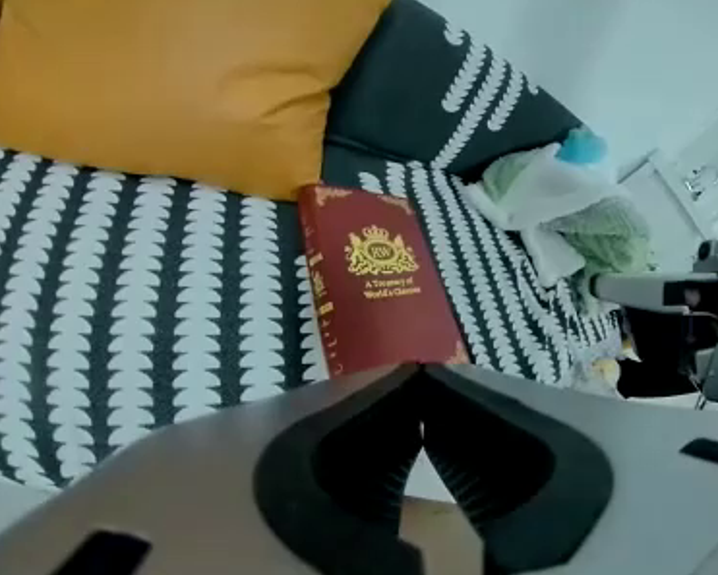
Q: the depth at the book? (Unit: metres) Return JSON.
A: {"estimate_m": 0.35}
